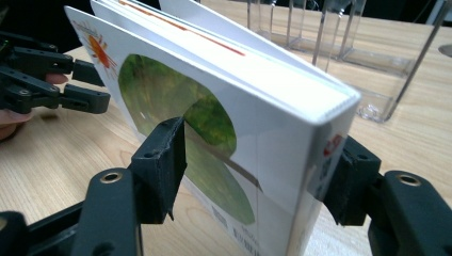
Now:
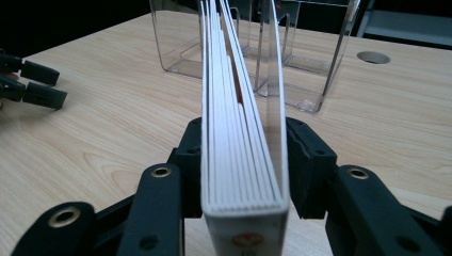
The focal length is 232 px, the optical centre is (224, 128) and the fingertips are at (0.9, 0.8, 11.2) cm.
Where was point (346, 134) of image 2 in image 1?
[425, 153]
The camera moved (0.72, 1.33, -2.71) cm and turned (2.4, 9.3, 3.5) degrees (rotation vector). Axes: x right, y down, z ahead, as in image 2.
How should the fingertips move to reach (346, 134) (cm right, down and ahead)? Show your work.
In image 1: (425, 153)
Lens distortion: small
Corrected for the turn = (425, 153) rotated by (-2.4, -9.3, -3.5) degrees = (369, 150)
Parallax in x = 369 - 346 = 23 px
Pixels from centre = 369 - 224 = 145 px
Depth = (focal length * move right - pixels from centre * move ahead) / parallax = (232 * 0.72 - 145 * (-2.71)) / 23 = (167.04 - (-392.95)) / 23 = 559.99 / 23 = 24.3 cm
Right of the camera = (x - centre x) * depth / focal length = (346 - 224) * 24.3 / 232 = 12.8 cm
Down from the camera = (y - centre y) * depth / focal length = (134 - 128) * 24.3 / 232 = 0.6 cm
From the fingertips = (right, down, depth) - fingertips = (12.8, 0.6, 24.3) - (0.9, 0.8, 11.2) = (11.9, -0.2, 13.1) cm
Between the fingers? no
